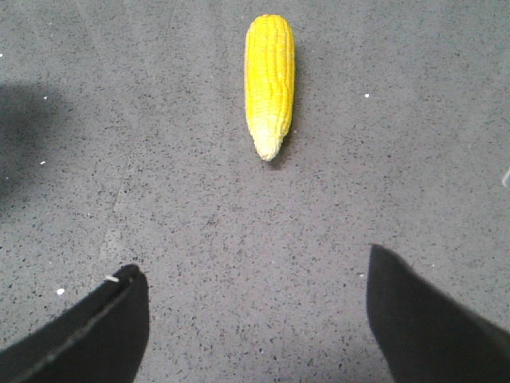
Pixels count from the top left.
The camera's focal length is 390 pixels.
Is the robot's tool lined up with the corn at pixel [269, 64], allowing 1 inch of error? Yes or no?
No.

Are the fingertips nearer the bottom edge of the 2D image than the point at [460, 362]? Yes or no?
No.

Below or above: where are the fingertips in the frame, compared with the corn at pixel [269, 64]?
Below.

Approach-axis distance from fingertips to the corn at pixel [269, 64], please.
About 28.4 centimetres.

